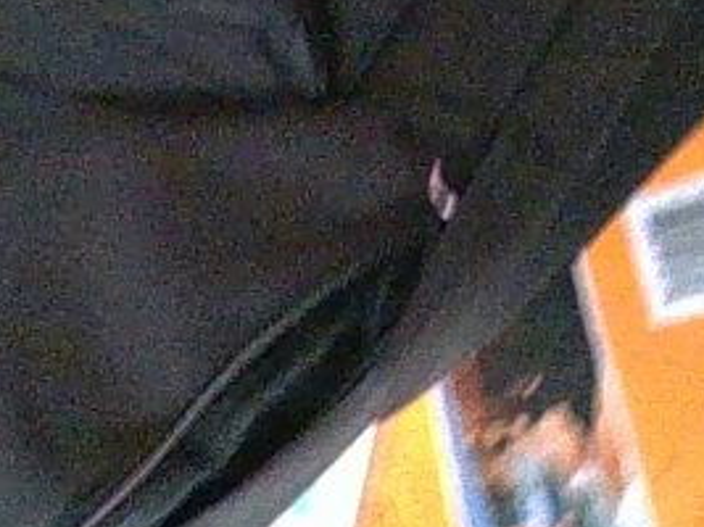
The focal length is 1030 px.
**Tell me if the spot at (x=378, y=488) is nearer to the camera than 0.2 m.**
no

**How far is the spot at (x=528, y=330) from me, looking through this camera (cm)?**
30.1 cm

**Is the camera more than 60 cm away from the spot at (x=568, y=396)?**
no

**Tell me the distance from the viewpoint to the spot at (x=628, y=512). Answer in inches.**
11.0 in

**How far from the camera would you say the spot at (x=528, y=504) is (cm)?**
29.3 cm

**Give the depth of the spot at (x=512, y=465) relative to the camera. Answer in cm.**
29.8 cm

